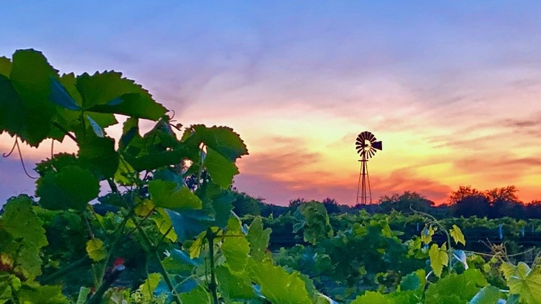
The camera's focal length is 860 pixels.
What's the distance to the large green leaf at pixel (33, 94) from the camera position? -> 1.067 metres
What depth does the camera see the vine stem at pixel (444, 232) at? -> 2.892 metres
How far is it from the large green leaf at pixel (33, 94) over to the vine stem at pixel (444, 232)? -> 2.054 metres
